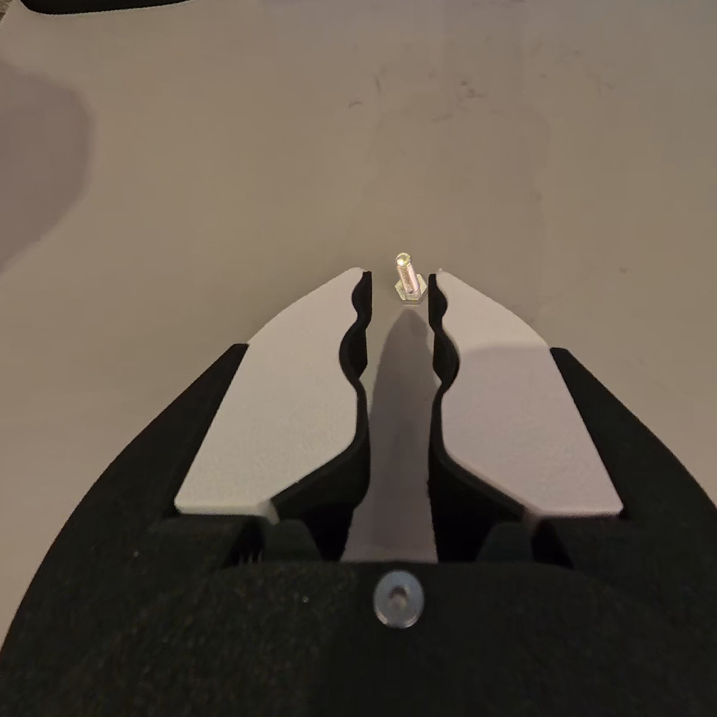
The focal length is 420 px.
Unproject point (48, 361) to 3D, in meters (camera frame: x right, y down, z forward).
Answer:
(-0.152, -0.002, 0.231)

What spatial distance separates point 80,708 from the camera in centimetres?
4.8

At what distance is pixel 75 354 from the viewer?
22.8 centimetres

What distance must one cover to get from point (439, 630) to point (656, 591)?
0.029m

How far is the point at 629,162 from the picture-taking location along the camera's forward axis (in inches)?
7.55

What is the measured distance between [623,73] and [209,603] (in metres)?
0.299

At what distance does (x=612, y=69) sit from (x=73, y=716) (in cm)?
31.2

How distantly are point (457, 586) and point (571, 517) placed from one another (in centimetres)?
2.2

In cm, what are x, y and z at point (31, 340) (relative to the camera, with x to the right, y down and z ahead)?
(-16.5, -1.3, 23.7)

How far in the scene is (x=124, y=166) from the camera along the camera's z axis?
0.857ft

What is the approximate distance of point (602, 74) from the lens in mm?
209

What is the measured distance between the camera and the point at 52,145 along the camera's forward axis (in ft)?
0.916

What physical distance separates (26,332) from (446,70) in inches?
10.89

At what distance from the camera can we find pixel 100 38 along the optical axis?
12.03 inches

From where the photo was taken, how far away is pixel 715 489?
0.151m

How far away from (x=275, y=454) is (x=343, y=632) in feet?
0.098

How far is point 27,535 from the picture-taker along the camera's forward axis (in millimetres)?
207

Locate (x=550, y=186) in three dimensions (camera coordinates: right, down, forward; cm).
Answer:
(10.2, -9.0, 19.7)
